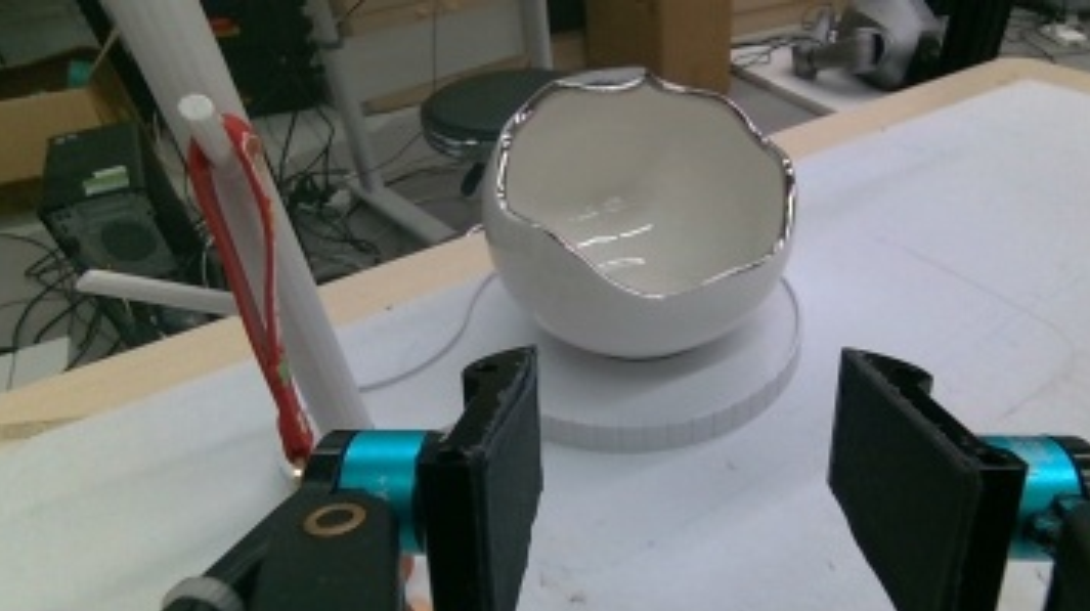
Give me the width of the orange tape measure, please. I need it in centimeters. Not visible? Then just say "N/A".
N/A
